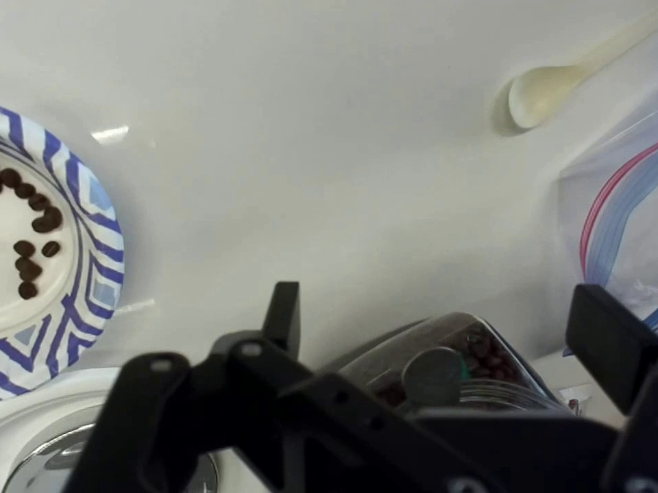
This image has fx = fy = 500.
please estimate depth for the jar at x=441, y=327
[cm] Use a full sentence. From the viewpoint of this photo, the jar at x=441, y=327 is 31.0 cm away.
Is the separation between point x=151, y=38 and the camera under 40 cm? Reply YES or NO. YES
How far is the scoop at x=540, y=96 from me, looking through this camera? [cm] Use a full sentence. The range from the camera to the scoop at x=540, y=96 is 32.1 cm.
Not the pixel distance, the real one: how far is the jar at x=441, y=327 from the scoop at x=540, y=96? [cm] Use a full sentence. As the crow flies, the jar at x=441, y=327 to the scoop at x=540, y=96 is 16.1 cm.
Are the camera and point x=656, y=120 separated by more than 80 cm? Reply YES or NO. NO
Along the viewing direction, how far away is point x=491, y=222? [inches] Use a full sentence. Measured from the camera, point x=491, y=222 is 13.9 in away.
